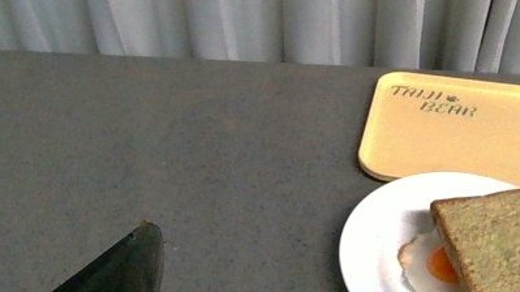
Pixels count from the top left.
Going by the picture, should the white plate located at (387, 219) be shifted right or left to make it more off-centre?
Right
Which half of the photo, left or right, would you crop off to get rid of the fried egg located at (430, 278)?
Right
